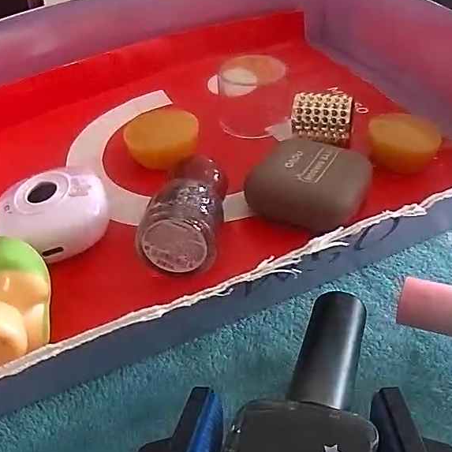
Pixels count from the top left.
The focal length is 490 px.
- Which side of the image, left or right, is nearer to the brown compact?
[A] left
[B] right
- B
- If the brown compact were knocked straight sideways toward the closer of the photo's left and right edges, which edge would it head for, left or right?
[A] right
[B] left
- A
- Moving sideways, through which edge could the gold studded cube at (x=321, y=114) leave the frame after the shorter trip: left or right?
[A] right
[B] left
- A
